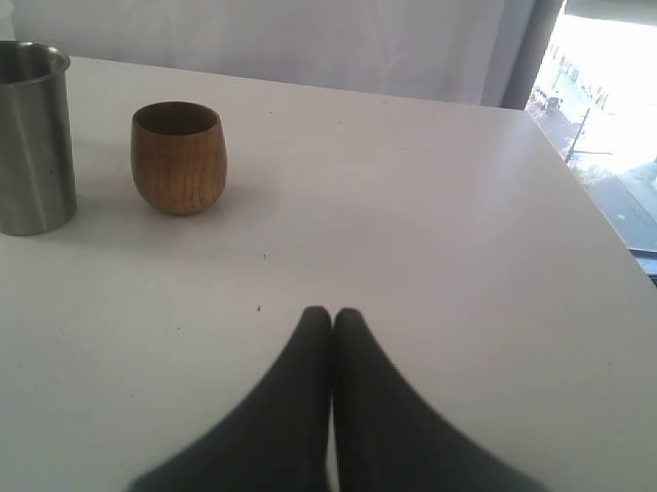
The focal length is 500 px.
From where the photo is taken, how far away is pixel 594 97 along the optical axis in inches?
75.40

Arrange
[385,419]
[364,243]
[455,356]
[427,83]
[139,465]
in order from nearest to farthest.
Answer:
[385,419], [139,465], [455,356], [364,243], [427,83]

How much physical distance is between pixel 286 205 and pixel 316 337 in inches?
15.31

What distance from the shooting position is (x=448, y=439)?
6.9 centimetres

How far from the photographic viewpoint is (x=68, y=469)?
262mm

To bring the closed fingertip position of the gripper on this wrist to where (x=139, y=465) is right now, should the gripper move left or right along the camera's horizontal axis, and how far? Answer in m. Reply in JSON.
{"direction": "left", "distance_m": 0.100}

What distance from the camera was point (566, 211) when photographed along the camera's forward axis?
538mm

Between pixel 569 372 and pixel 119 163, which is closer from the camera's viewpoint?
pixel 569 372

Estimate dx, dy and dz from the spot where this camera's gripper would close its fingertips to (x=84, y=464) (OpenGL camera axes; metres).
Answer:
(-0.127, -0.091, -0.144)

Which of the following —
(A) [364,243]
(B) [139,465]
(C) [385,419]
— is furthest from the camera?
(A) [364,243]

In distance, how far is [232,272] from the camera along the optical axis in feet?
1.309

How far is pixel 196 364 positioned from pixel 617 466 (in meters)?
0.260

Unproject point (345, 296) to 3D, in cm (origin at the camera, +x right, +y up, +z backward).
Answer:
(1.4, -5.6, -39.1)

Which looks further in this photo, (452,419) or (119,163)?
(119,163)

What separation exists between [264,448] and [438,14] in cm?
77.3

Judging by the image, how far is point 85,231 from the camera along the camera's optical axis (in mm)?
420

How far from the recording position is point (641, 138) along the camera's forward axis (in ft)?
6.594

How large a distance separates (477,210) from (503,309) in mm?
144

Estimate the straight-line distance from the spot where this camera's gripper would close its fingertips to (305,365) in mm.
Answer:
33

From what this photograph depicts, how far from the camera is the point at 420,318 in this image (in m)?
0.380

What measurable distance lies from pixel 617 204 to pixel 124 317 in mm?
2122

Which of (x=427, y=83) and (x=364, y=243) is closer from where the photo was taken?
(x=364, y=243)

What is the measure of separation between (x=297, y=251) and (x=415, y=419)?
14.13 inches

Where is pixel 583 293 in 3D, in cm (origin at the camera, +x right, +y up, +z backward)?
(21.5, -5.9, -42.8)

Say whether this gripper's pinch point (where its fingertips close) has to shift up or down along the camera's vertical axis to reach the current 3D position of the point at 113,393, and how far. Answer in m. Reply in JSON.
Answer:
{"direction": "down", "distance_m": 0.066}

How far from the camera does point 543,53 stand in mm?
794

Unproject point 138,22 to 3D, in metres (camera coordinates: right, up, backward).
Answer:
(-0.269, 0.288, -0.728)
